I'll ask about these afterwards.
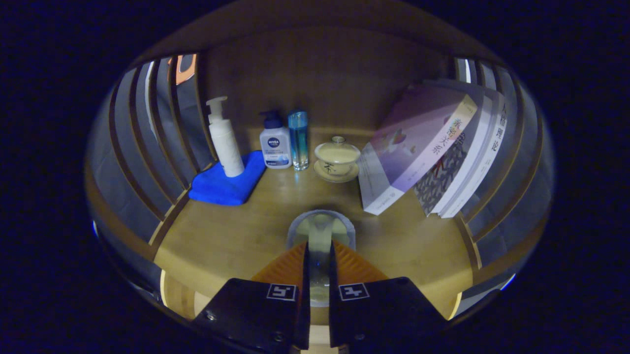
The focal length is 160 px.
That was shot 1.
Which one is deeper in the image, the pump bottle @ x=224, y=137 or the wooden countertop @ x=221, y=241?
Comparing how far the wooden countertop @ x=221, y=241 and the pump bottle @ x=224, y=137 are from the camera, the farther is the pump bottle.
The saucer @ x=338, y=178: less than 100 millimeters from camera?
no
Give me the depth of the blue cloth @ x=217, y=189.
From the lens, the blue cloth @ x=217, y=189 is about 240 millimeters away.
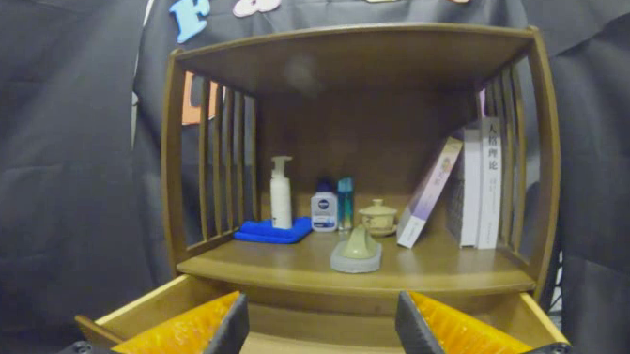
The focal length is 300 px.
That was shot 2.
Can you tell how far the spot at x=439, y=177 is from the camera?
The camera is separated from the spot at x=439, y=177 by 519 millimeters.
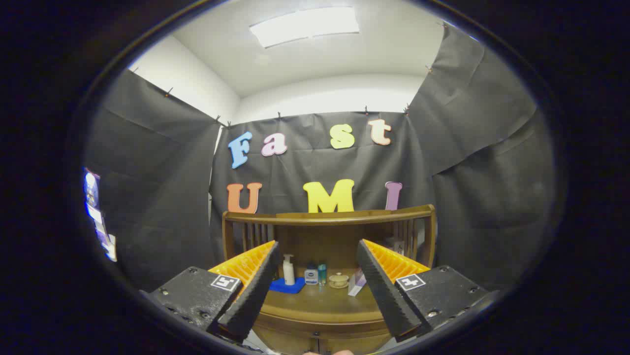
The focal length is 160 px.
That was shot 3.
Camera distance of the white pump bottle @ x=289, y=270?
In camera coordinates, the white pump bottle @ x=289, y=270 has a depth of 567 millimeters.
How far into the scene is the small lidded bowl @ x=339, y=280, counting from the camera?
In camera coordinates, the small lidded bowl @ x=339, y=280 has a depth of 524 millimeters.
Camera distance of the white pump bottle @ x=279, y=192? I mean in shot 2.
The camera sees the white pump bottle @ x=279, y=192 at a depth of 672 millimeters.
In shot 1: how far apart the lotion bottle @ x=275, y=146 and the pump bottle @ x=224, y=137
From the lotion bottle @ x=275, y=146 to the pump bottle @ x=224, y=137 it is 101 millimeters.
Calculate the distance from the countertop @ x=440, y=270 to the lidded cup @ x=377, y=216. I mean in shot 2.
The distance of the countertop @ x=440, y=270 from the lidded cup @ x=377, y=216 is about 231 millimeters.
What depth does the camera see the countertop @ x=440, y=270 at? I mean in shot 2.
The countertop @ x=440, y=270 is at a depth of 409 millimeters.
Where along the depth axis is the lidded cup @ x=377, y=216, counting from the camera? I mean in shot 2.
The range from the camera to the lidded cup @ x=377, y=216 is 624 millimeters.
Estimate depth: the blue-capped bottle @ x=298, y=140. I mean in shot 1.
The depth of the blue-capped bottle @ x=298, y=140 is 273 millimeters.
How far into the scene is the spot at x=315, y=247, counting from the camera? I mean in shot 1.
The spot at x=315, y=247 is at a depth of 123 millimeters.
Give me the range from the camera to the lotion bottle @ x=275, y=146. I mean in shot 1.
The camera is separated from the lotion bottle @ x=275, y=146 by 286 millimeters.
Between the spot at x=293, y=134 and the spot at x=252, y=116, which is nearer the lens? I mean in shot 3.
Between the spot at x=252, y=116 and the spot at x=293, y=134, the one closer to the camera is the spot at x=293, y=134.
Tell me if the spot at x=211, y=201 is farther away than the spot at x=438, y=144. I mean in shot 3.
yes
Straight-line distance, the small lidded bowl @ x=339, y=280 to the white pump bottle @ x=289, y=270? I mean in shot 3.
Between the small lidded bowl @ x=339, y=280 and the white pump bottle @ x=289, y=270, the distance is 218 millimeters.
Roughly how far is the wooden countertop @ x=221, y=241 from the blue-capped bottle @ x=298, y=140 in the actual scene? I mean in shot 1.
The wooden countertop @ x=221, y=241 and the blue-capped bottle @ x=298, y=140 sit about 230 millimeters from each other.
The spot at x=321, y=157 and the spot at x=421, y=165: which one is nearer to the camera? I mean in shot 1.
Between the spot at x=321, y=157 and the spot at x=421, y=165, the one that comes first in depth is the spot at x=421, y=165.
